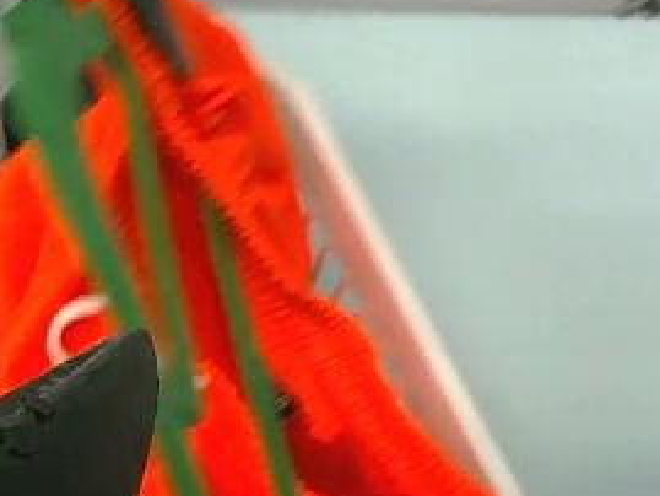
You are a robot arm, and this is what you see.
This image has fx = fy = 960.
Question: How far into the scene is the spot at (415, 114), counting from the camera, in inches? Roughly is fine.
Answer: 30 in

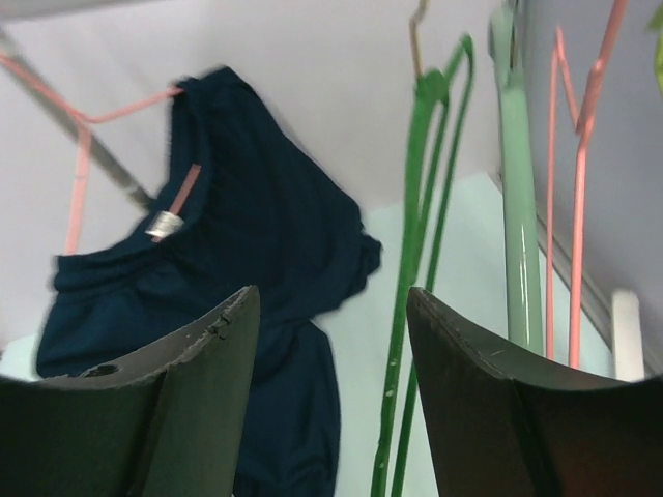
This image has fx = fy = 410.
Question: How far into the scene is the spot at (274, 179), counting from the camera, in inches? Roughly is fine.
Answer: 23 in

